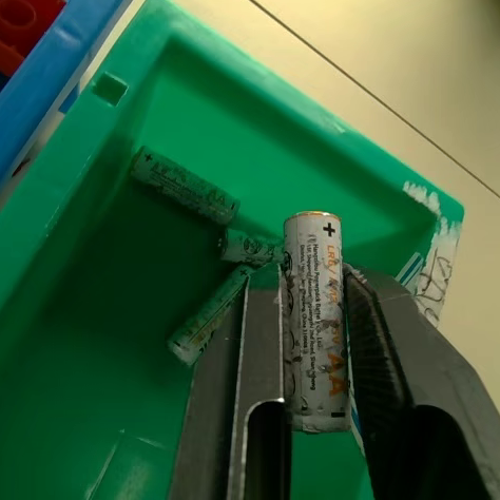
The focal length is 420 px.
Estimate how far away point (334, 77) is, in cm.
24.8
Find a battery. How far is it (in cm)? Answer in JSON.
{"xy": [313, 322], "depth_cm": 8.7}
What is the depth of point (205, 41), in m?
0.122
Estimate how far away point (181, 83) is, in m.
0.133
